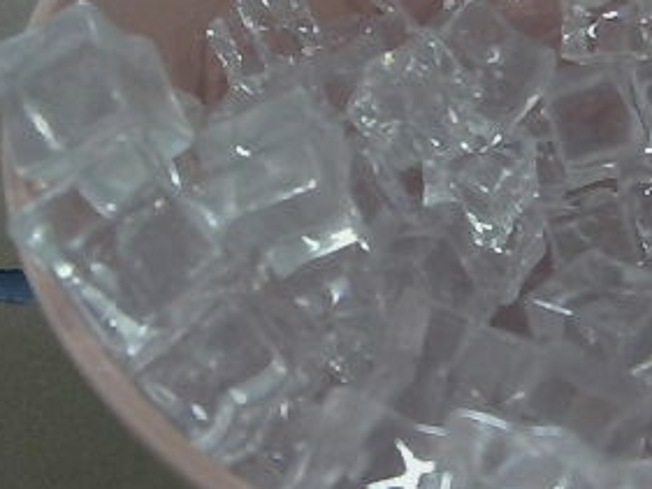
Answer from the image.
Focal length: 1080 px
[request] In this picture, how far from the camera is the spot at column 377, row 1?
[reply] I'd estimate 24.8 centimetres.
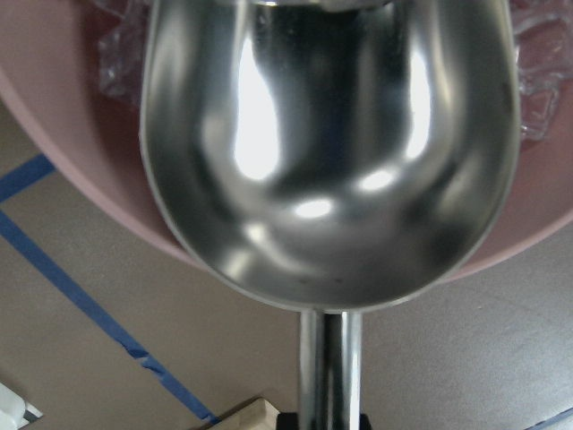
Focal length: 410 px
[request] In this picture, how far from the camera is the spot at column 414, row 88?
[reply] I'd estimate 11.2 centimetres.
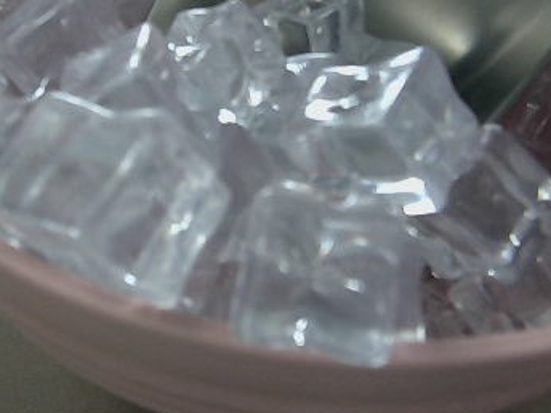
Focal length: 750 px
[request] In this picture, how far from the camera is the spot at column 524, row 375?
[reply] I'd estimate 11.7 centimetres.
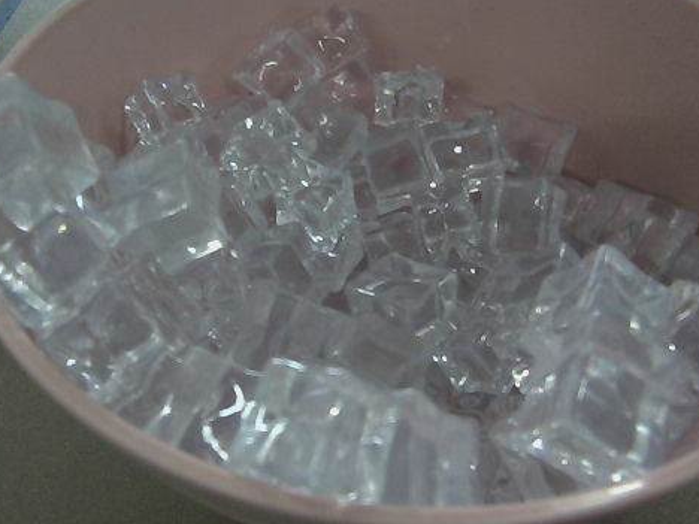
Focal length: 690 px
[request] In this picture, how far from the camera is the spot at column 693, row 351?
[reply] I'd estimate 15.5 centimetres.
